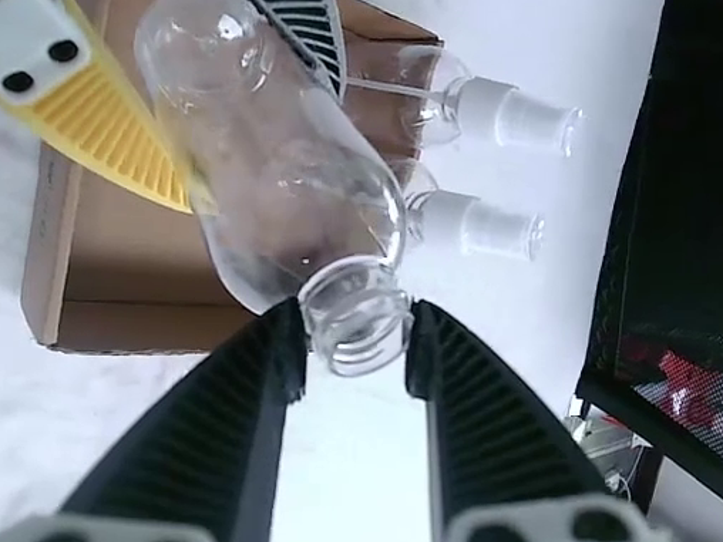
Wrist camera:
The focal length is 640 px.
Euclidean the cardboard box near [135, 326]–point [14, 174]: 0.08 m
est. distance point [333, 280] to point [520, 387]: 0.05 m
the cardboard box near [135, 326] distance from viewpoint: 0.29 m
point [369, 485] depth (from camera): 0.41 m
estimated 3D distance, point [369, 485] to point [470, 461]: 0.34 m
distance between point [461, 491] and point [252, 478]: 0.03 m
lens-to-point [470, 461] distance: 0.09 m
